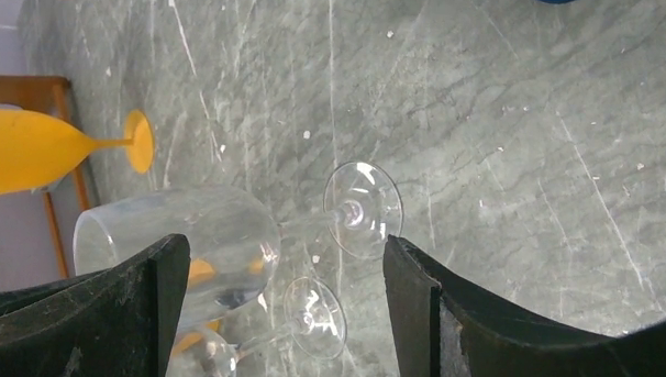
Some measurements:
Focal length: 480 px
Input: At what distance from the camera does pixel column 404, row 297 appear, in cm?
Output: 12.1
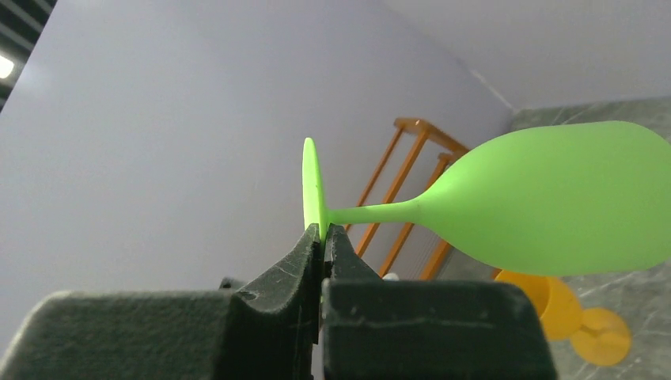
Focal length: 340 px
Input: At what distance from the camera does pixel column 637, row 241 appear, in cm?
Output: 15.2
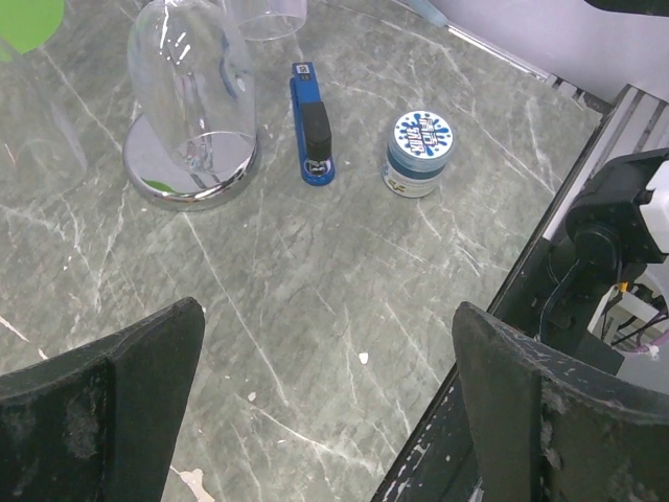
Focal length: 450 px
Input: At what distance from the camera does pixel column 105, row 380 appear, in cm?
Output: 8.9
